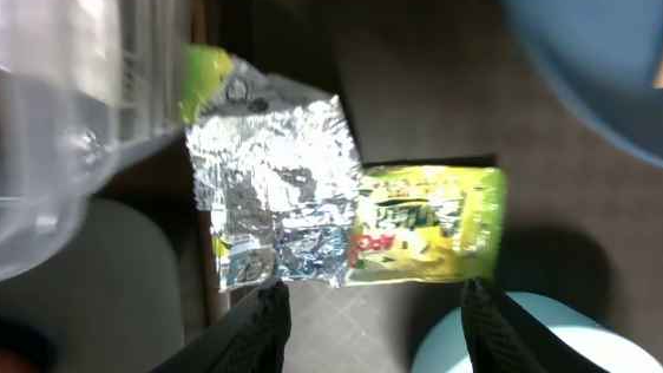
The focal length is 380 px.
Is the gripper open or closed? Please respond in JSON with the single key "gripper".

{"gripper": "open"}

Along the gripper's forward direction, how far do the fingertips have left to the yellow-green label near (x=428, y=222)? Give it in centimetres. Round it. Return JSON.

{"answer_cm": 7}

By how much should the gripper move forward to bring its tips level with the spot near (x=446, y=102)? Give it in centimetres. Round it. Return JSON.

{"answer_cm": 9}

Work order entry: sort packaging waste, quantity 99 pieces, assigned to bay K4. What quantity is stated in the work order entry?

The stated quantity is 99 pieces.

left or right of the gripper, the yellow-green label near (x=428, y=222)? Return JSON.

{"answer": "right"}

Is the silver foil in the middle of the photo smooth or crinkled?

The silver foil is crinkled.

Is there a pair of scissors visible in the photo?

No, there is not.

